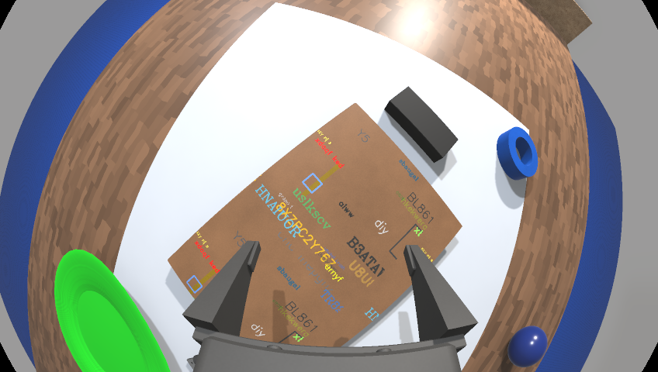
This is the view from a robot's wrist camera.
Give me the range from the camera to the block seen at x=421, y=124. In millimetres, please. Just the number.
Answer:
170
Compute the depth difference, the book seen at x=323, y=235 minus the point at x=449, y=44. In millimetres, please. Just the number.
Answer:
-65
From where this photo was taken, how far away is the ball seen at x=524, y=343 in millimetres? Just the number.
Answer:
125
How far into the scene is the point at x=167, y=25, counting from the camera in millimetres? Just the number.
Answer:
193
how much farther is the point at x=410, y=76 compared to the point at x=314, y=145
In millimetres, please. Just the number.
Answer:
35
